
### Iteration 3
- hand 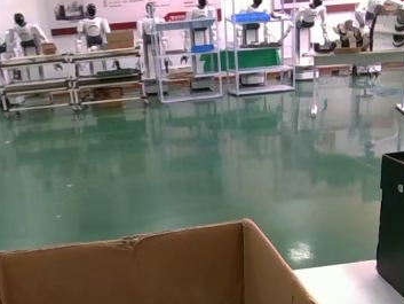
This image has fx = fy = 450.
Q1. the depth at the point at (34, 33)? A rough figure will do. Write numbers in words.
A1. Six hundred thirty-eight centimetres


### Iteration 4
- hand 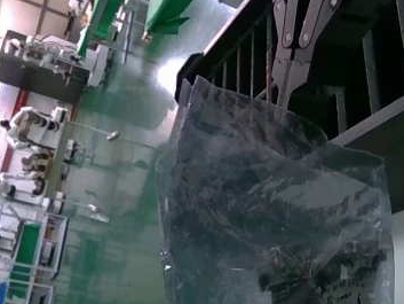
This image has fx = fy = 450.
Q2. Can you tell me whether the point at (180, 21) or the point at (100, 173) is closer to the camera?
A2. The point at (180, 21)

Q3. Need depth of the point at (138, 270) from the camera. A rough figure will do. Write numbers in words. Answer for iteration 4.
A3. Three hundred fifty-seven centimetres

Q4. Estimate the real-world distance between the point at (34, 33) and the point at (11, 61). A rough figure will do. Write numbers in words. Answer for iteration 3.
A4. Sixty-one centimetres

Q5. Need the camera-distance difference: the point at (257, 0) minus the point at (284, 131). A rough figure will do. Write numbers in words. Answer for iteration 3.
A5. Two hundred forty-nine centimetres

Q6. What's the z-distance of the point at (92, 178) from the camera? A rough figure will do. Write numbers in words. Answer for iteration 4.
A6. Six hundred twenty-five centimetres

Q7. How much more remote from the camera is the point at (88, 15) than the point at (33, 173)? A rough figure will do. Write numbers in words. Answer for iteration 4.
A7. One hundred five centimetres

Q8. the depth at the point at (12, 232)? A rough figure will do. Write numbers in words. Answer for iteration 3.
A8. Two hundred fifty-nine centimetres

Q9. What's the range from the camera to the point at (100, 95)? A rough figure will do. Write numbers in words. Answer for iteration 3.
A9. Six hundred fifty-nine centimetres

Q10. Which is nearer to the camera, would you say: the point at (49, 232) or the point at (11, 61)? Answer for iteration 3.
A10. The point at (49, 232)

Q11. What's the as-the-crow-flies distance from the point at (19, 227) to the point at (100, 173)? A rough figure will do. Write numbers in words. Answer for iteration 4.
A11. One hundred sixty-six centimetres

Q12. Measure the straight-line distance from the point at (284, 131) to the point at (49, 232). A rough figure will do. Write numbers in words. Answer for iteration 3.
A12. Two hundred seventy-two centimetres

